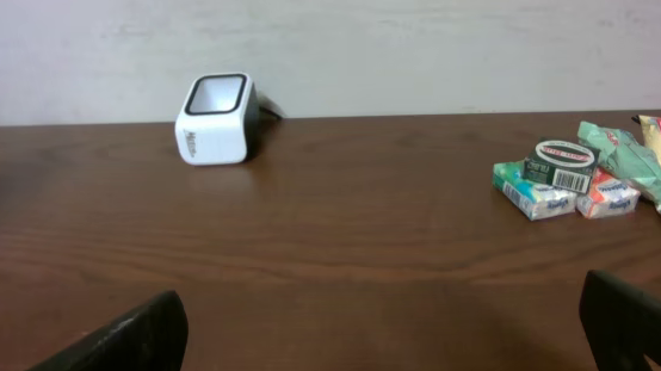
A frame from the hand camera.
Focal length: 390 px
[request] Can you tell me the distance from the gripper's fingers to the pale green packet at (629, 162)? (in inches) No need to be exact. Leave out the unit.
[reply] 15
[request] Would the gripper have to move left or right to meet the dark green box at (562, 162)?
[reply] right
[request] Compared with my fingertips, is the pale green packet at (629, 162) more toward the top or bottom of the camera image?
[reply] top
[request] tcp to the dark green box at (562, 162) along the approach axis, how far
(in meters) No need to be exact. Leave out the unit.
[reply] 0.27
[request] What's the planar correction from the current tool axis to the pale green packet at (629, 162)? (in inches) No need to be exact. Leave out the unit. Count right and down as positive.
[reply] 10, 3
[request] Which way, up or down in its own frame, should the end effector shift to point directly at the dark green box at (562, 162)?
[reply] down
